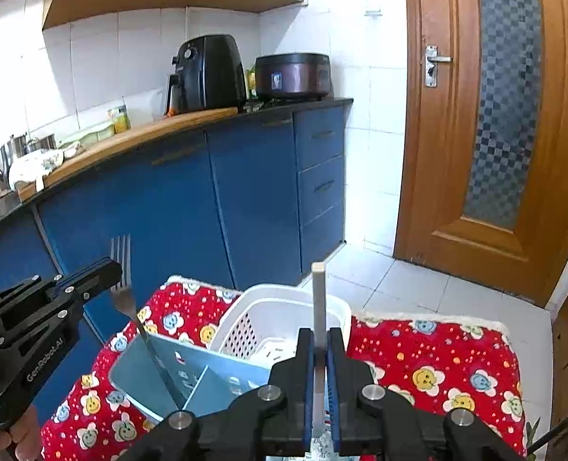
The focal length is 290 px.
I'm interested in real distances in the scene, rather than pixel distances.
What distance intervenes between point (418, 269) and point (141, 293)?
4.049 feet

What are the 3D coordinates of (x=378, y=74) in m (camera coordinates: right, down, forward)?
(0.384, -0.694, 1.078)

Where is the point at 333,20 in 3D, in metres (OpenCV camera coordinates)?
(0.190, -0.984, 1.065)

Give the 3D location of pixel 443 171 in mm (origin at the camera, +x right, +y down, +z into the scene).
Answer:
(658, -266, 1067)

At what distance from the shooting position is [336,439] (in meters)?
0.062

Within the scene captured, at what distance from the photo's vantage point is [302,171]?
110.4cm

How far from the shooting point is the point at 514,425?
18.4cm

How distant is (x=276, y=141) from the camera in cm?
93.7

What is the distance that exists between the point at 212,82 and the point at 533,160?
3.973 ft

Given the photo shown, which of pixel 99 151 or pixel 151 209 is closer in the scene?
pixel 99 151

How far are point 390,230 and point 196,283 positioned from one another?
1146 mm

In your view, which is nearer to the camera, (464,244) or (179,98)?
(179,98)

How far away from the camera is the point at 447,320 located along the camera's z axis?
13.13 inches

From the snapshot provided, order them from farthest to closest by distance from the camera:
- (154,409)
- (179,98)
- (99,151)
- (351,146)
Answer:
(351,146)
(179,98)
(99,151)
(154,409)

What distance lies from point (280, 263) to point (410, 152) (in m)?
0.725

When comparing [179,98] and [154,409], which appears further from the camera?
[179,98]

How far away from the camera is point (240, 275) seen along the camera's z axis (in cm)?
96.4

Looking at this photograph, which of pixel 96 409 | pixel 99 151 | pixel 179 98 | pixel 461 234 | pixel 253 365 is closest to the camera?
pixel 253 365

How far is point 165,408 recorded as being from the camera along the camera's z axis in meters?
0.224

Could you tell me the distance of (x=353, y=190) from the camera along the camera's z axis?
142.2 centimetres

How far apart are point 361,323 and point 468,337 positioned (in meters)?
0.151

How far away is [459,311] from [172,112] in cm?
138.6

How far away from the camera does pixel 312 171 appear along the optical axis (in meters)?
1.159
